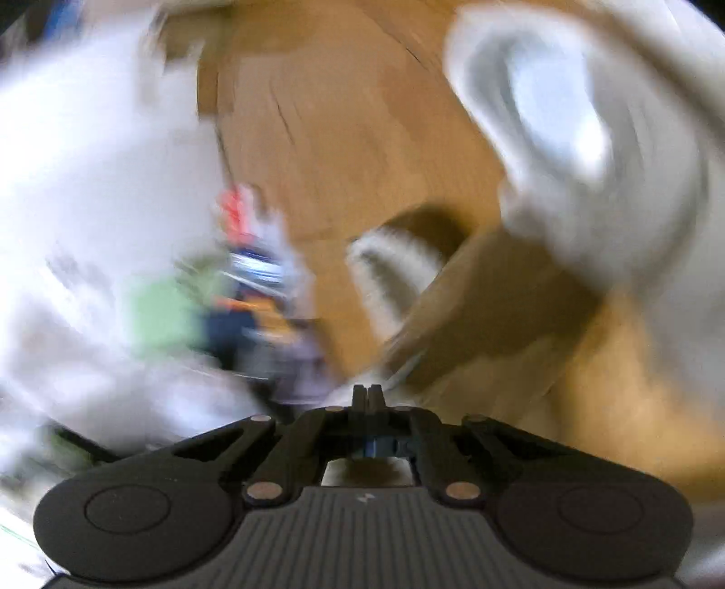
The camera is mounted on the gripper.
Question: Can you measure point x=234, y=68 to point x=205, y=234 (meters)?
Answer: 0.77 m

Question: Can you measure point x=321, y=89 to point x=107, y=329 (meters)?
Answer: 1.38 m

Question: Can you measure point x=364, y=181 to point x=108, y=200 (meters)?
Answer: 1.60 m

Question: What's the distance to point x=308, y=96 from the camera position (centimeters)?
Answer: 52 cm

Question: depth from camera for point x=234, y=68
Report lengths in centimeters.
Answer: 101 cm

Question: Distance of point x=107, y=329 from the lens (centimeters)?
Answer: 120 cm

